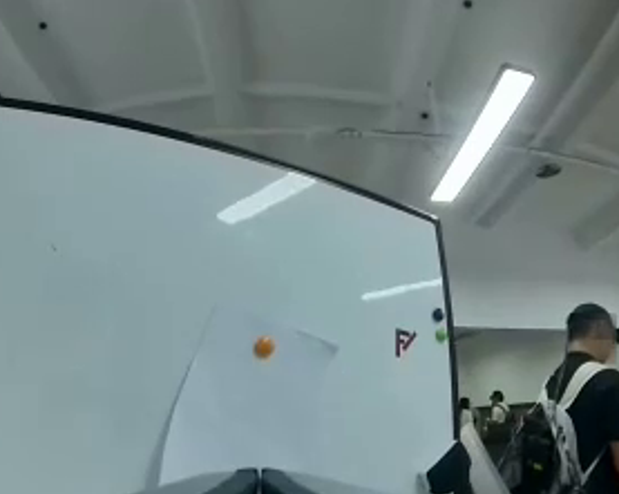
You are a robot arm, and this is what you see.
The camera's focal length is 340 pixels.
I want to know how far the sheet at (258,399) is from the camera. (in centimetres) Round it.
Answer: 48 cm
When you look at this photo, can you tell me which of the two, pixel (387,309) or pixel (27,434), is positioned farther away from the camera that took it?
Answer: pixel (387,309)
I need to know: is pixel (130,463) over 20 cm from the camera?
Answer: yes
